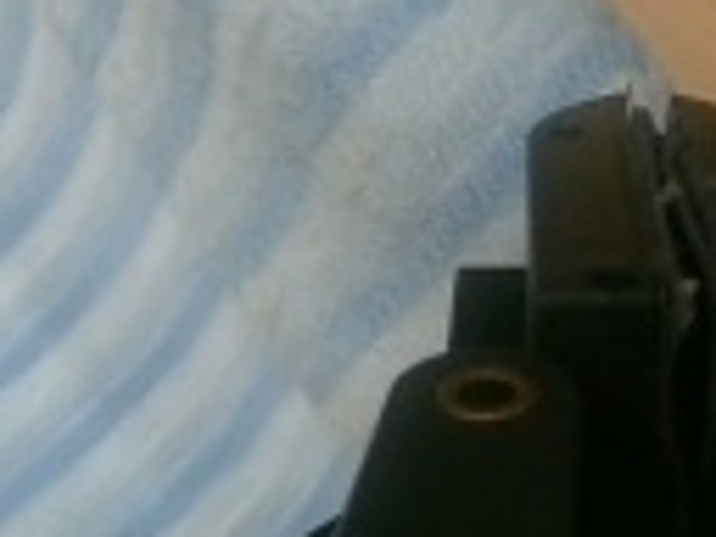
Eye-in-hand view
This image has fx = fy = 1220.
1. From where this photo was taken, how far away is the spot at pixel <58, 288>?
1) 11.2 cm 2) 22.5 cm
2
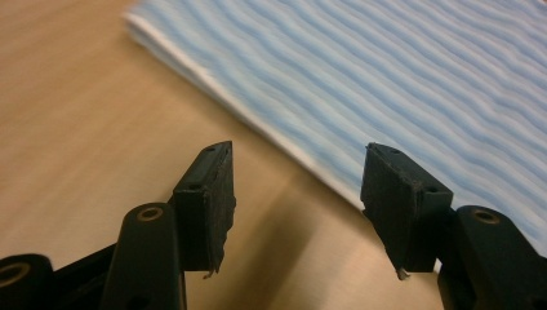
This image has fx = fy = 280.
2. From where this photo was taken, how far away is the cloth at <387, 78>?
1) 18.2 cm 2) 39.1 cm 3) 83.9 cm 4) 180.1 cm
1
